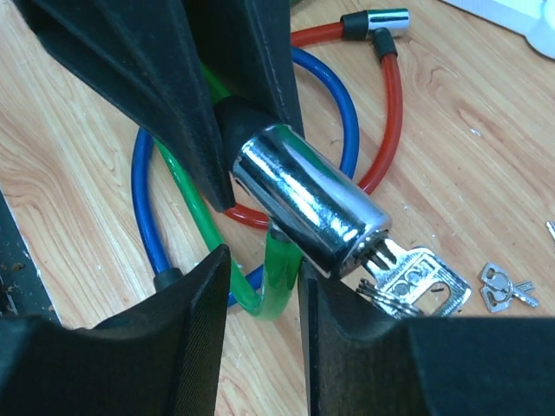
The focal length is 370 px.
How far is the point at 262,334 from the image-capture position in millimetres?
254

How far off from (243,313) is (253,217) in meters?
0.068

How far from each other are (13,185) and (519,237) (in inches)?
15.55

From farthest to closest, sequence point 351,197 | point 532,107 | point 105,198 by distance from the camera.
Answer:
1. point 532,107
2. point 105,198
3. point 351,197

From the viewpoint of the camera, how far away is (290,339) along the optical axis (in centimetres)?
25.3

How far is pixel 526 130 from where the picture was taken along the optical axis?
0.317 metres

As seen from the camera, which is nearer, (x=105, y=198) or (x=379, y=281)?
(x=379, y=281)

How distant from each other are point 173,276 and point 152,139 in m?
0.114

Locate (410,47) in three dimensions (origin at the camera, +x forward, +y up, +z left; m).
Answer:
(0.349, 0.152, -0.126)

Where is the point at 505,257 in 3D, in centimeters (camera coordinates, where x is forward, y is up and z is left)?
(27.6, -3.7, -17.0)

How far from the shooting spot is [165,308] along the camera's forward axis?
0.084 metres

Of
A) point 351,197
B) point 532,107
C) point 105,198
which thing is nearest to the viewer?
point 351,197

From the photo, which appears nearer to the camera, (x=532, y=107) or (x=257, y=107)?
(x=257, y=107)

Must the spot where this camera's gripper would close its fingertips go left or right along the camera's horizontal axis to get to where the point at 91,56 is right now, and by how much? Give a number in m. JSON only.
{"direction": "left", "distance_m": 0.051}

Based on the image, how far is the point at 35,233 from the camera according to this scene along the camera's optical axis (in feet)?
0.911

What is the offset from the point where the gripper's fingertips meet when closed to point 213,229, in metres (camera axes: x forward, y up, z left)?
(0.122, 0.003, 0.041)

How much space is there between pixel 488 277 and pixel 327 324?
0.799 ft

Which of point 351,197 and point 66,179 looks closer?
point 351,197

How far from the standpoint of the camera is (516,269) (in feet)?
0.896

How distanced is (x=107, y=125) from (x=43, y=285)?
0.447ft

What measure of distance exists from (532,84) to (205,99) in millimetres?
360

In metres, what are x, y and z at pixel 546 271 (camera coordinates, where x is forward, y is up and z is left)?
(0.272, -0.047, -0.200)

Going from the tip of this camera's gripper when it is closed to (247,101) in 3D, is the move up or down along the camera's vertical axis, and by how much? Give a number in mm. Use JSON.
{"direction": "up", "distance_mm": 49}

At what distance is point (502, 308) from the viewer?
260mm

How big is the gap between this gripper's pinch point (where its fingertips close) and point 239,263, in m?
0.127

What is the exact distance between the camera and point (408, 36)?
1.161ft

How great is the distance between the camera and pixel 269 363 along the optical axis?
24.7 centimetres
